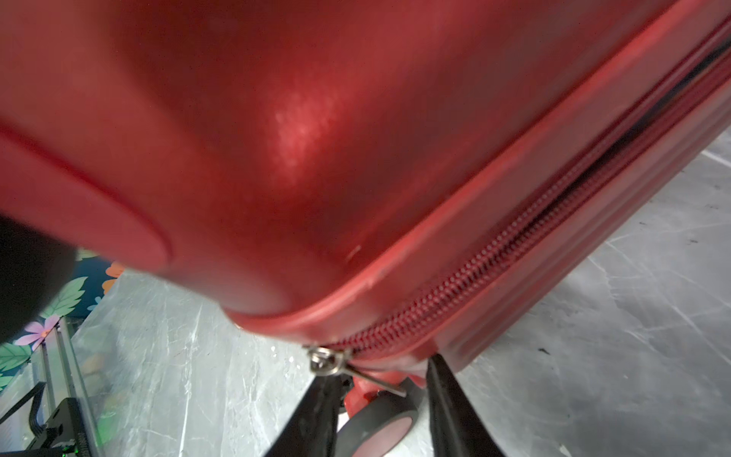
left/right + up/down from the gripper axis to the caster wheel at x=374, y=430 0.3 cm to the left / 7.5 cm down.
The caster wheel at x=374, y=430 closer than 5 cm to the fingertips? Nope.
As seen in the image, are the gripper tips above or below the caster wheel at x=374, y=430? Above.
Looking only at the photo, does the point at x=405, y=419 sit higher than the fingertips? Nope.
